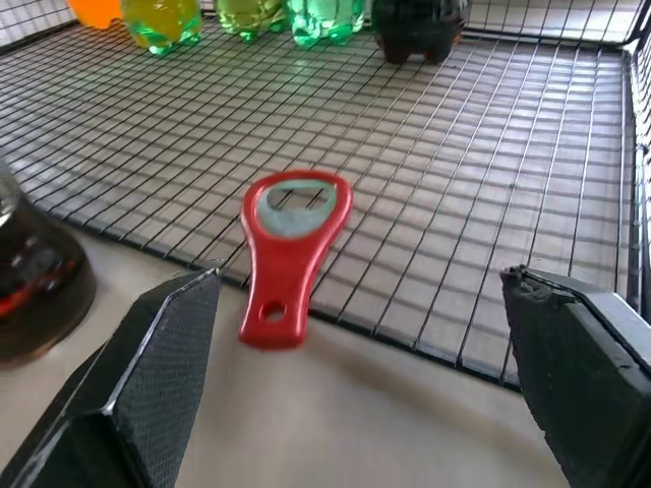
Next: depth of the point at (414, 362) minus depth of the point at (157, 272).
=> -4 cm
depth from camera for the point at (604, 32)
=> 26 cm
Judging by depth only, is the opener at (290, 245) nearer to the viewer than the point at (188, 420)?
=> No
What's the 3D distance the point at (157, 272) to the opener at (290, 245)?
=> 5 cm
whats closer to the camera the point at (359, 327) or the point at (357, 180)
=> The point at (359, 327)
